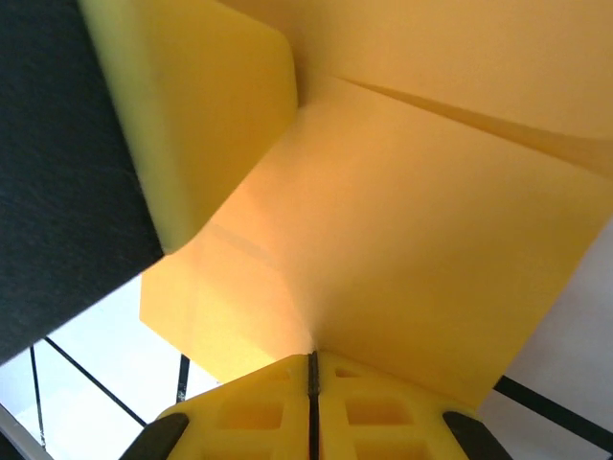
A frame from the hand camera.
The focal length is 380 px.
**Depth to point (577, 347), please. [centimetres]**
6.4cm

**Depth to point (372, 211), please. [centimetres]**
7.5cm

**Depth to point (232, 416), please. [centimetres]**
6.9cm

**Depth to point (80, 320), please. [centimetres]**
15.3cm

**Depth to point (576, 383), please. [centimetres]**
6.6cm

